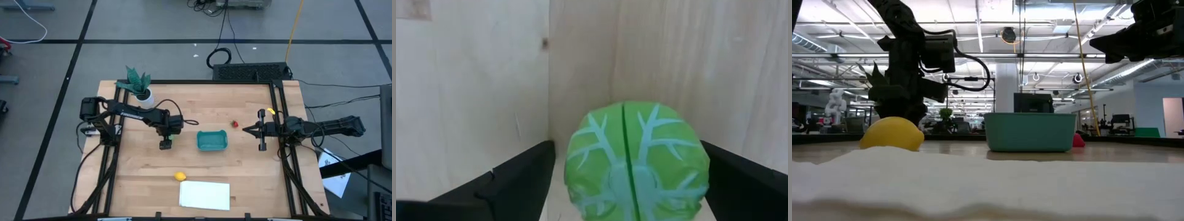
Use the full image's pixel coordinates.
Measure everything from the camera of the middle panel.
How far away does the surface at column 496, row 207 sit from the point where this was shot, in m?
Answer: 0.06
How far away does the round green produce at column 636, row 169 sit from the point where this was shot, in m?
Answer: 0.08
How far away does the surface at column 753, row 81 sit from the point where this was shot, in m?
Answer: 0.10
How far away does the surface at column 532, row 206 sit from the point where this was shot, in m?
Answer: 0.09
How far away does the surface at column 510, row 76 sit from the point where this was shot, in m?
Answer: 0.10
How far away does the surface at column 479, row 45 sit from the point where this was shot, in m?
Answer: 0.10
